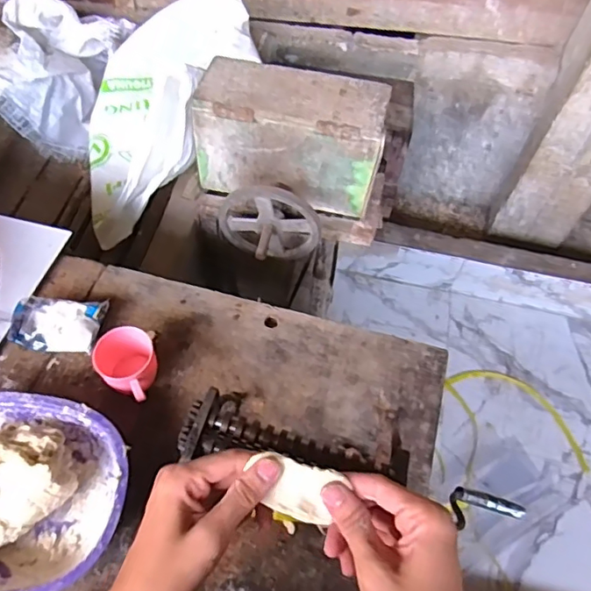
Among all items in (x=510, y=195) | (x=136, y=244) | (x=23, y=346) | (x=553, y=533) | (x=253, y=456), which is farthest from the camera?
(x=510, y=195)

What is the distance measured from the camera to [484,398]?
164.8 centimetres

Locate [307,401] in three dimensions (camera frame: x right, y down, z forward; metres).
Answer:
(0.015, 0.141, 0.721)

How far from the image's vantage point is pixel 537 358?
173.3 centimetres

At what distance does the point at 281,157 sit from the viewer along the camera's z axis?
1.035 m

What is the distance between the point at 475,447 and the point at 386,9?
1.307m

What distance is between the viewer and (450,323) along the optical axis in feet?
5.821

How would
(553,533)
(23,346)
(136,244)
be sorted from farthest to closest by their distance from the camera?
(553,533), (136,244), (23,346)

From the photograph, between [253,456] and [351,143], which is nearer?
[253,456]

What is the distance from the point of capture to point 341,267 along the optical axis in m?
1.785

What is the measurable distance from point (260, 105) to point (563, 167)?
3.757 feet

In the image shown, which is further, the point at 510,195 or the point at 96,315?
the point at 510,195

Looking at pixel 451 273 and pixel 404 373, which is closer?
pixel 404 373

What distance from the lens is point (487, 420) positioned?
161.5cm

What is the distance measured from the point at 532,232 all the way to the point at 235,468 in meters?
1.802

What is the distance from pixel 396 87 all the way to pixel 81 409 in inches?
53.91

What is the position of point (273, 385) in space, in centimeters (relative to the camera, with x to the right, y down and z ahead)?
(-3.1, 12.2, 73.0)

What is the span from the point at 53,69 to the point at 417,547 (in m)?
1.602

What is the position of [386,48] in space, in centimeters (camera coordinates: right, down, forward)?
(27.4, -74.8, 162.7)

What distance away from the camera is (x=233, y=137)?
1.011 meters

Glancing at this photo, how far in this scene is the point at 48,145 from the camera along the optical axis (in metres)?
1.477

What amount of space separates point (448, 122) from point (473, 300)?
0.597 metres

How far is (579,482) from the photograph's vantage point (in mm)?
1544
